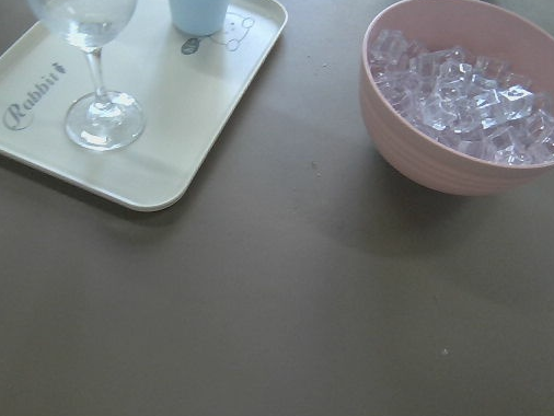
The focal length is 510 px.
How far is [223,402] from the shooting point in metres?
0.345

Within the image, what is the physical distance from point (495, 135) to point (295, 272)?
0.202m

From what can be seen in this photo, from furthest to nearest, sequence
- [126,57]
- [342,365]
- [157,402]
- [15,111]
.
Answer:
[126,57] → [15,111] → [342,365] → [157,402]

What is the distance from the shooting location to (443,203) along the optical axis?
17.89 inches

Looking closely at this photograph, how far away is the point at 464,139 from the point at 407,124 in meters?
0.083

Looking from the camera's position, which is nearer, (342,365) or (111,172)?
(342,365)

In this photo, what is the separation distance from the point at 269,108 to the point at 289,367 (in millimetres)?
232

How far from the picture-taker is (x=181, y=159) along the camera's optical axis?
1.408 ft

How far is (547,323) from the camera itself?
1.364 ft

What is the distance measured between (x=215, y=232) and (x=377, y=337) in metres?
0.148

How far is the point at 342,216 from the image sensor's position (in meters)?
0.430

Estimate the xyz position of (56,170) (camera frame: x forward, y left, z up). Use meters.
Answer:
(0.399, 0.175, 0.030)

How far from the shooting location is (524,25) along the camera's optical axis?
0.462 m

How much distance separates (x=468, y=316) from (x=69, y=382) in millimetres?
299

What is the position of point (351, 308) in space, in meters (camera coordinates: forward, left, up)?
(0.393, -0.057, -0.077)

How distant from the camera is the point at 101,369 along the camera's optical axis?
1.118ft

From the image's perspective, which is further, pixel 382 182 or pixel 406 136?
pixel 382 182

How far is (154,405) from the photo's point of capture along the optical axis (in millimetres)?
336

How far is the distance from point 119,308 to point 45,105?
195mm

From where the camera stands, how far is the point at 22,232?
37.6cm

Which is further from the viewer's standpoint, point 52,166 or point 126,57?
point 126,57

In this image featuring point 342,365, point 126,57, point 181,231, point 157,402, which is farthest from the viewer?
point 126,57

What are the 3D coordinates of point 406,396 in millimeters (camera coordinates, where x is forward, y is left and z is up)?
(368, -93, -135)
